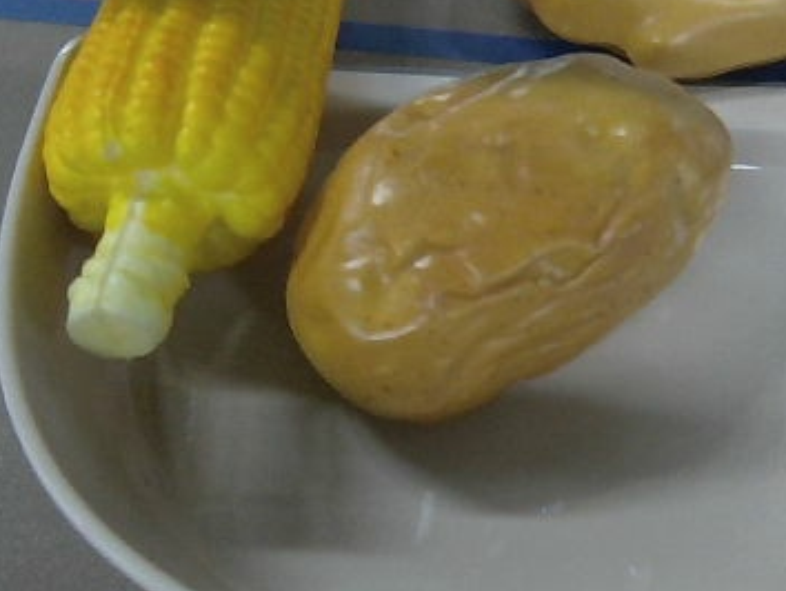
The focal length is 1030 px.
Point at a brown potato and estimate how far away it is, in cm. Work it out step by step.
Position in the image: (514, 209)
Edges: (314, 361), (680, 86)
Span in pixels = √((680 − 314)² + (361 − 86)²) = 458 px
Physical span ≈ 9.2 cm
Distance = focal length × physical span / span in pixels = 1030 × 9.2 / 458 = 20.7 cm
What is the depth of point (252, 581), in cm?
20.8
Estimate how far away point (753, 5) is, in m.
0.26
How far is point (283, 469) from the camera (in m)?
0.22
